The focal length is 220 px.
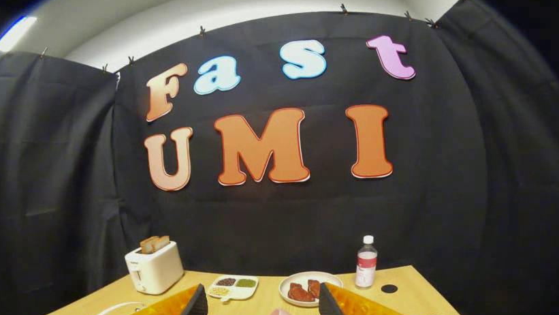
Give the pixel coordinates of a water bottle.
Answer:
[365, 262]

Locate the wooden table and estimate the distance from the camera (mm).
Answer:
(257, 309), 454 mm

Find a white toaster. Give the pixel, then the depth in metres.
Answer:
(154, 267), 0.507 metres

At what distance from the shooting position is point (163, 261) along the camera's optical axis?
55.8 centimetres

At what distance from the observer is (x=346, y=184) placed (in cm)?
74.9

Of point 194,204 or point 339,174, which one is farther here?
point 194,204

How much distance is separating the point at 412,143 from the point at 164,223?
1101 mm

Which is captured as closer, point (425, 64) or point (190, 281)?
point (190, 281)

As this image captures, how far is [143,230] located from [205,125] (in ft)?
2.154

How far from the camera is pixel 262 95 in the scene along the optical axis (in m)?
0.854

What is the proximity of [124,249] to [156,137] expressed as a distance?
670 mm

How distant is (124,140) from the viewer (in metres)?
0.958

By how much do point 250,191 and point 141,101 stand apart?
812 millimetres

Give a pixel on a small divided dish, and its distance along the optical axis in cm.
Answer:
[233,287], 56.6 cm

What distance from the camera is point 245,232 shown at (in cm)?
79.2

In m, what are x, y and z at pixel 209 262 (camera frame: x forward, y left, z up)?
(0.805, 0.295, -0.496)

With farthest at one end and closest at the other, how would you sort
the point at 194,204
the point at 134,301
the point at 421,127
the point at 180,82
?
the point at 180,82 → the point at 194,204 → the point at 421,127 → the point at 134,301

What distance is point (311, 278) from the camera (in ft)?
1.977

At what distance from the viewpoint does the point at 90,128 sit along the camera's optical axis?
0.837 meters

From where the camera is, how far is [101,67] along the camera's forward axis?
1.113 meters

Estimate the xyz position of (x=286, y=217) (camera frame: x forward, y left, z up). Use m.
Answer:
(0.771, -0.029, -0.243)
